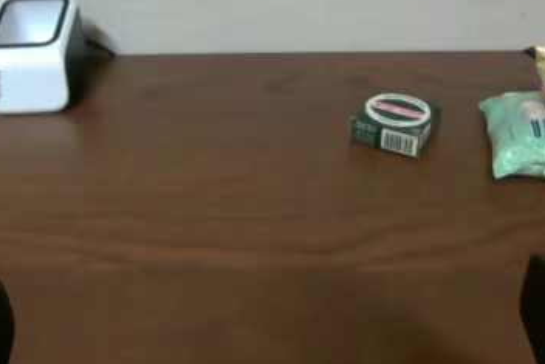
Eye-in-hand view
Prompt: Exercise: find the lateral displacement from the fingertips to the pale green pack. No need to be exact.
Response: Right: 220 mm.

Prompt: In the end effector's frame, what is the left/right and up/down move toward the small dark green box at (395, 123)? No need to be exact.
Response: Right: 119 mm and down: 103 mm.

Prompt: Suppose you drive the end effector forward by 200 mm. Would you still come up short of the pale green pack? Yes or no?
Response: Yes.

